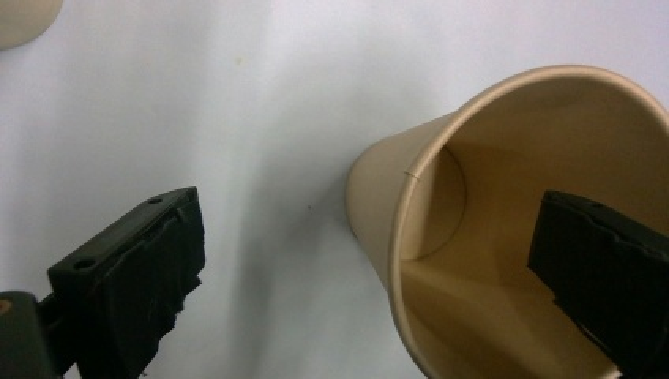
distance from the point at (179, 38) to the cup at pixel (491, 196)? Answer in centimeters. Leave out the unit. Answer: 13.3
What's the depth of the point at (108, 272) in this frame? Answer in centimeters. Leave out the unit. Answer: 5.5
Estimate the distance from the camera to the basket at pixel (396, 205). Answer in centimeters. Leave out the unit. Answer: Basket not found.
